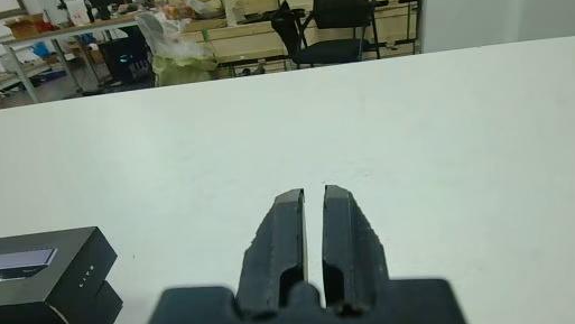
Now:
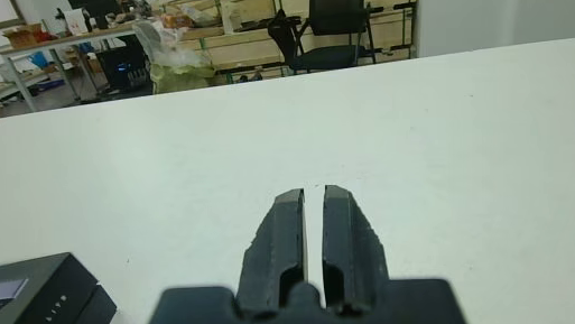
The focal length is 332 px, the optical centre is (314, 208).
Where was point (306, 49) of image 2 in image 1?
[310, 43]
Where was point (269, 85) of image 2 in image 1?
[272, 79]
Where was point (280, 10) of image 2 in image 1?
[284, 2]
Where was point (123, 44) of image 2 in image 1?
[125, 35]
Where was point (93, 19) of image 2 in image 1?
[95, 10]
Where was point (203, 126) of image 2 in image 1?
[206, 120]
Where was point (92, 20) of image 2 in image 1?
[94, 11]
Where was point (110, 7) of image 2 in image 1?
out of view
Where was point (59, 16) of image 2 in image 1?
[62, 6]
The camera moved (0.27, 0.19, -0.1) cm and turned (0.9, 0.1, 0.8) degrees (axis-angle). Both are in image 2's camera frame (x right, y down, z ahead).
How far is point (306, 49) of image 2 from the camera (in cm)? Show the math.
Match in image 1: (310, 43)
Lens distortion: small
With the camera's turn undone = (310, 43) rotated by (-0.9, -0.1, -0.8) degrees = (307, 50)
Parallax in x = 307 - 306 = 1 px, too small to triangulate
Depth ≈ 250.4 cm
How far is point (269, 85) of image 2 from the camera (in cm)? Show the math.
Match in image 1: (272, 79)
Lens distortion: small
With the camera's turn undone = (272, 79) rotated by (-0.9, -0.1, -0.8) degrees = (270, 86)
Parallax in x = 270 - 269 = 1 px, too small to triangulate
Depth ≈ 59.4 cm
